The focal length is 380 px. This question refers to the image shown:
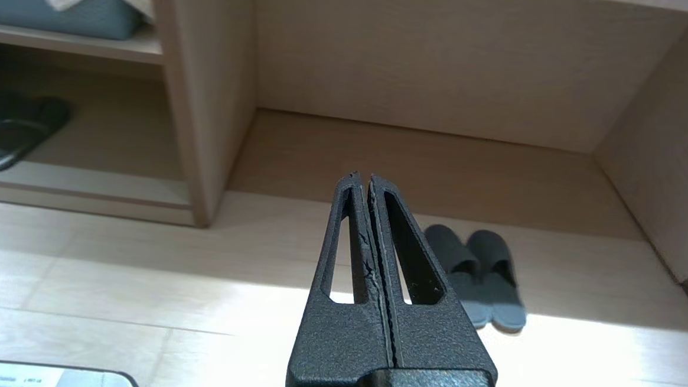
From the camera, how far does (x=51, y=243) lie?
0.817 meters

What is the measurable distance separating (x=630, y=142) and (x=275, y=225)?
1092 millimetres

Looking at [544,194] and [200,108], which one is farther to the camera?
[544,194]

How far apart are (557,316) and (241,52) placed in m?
0.985

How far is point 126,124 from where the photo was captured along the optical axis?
1016 millimetres

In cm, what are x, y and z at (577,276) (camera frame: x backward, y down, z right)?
(-95.0, 20.6, 58.1)

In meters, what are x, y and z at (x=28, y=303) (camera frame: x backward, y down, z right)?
(-0.719, 0.215, -0.617)

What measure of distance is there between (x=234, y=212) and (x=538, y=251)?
788 millimetres

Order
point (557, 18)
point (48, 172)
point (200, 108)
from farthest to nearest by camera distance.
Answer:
1. point (557, 18)
2. point (48, 172)
3. point (200, 108)

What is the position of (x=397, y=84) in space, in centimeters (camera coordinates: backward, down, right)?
(-119.3, -33.8, 16.4)

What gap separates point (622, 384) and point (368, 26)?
3.392ft

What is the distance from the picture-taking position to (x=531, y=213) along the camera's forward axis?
1089mm

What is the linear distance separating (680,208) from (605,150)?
33.8cm

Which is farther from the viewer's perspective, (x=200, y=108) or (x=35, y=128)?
(x=35, y=128)

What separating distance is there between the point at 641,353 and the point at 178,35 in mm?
1104

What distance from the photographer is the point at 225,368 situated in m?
0.690

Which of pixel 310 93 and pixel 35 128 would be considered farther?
pixel 310 93

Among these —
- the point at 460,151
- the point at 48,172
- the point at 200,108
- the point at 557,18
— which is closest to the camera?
the point at 200,108

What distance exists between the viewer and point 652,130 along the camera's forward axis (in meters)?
1.092

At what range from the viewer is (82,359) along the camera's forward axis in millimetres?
659

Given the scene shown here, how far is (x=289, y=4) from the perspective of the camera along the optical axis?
41.08 inches

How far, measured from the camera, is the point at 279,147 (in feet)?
3.763

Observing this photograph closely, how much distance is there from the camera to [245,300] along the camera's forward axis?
0.790 metres
